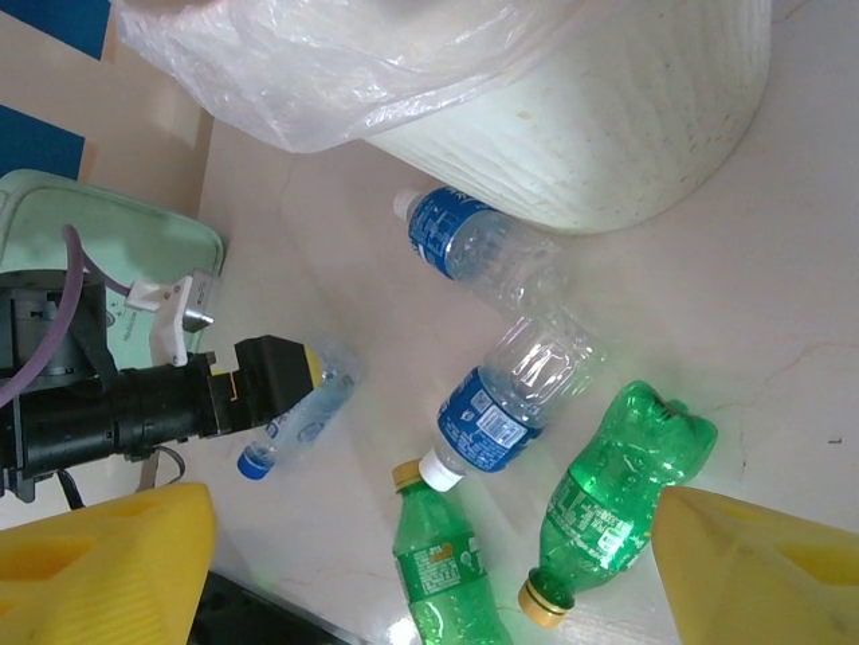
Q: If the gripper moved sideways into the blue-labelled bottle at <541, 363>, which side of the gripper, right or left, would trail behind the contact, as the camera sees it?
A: left
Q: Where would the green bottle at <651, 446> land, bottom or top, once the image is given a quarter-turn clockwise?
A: bottom
